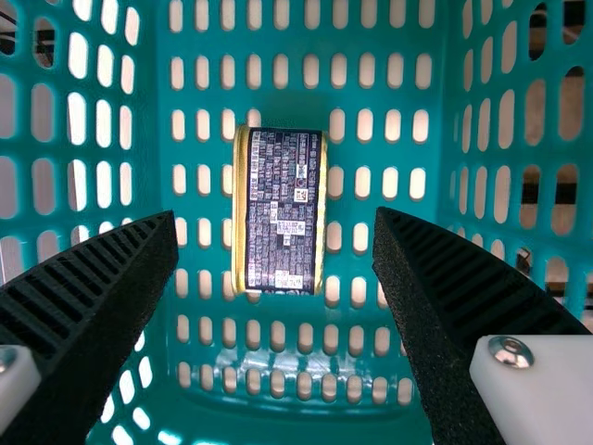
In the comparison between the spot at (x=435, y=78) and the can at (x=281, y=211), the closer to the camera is the can at (x=281, y=211).
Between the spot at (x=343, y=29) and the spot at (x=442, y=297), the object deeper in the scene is the spot at (x=343, y=29).
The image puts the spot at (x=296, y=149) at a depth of 0.196 m.
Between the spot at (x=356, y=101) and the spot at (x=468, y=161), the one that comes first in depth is the spot at (x=468, y=161).
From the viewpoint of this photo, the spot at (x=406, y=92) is 0.236 m away.
